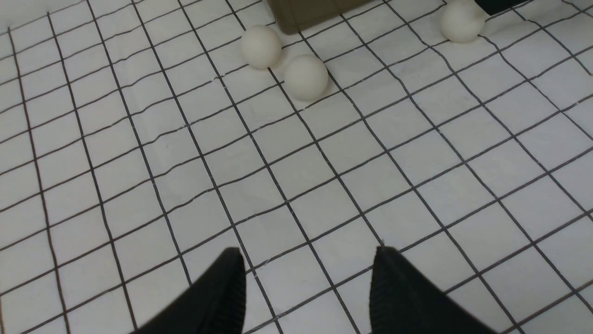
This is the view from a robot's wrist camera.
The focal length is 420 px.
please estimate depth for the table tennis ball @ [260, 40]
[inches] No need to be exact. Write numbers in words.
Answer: Sixteen inches
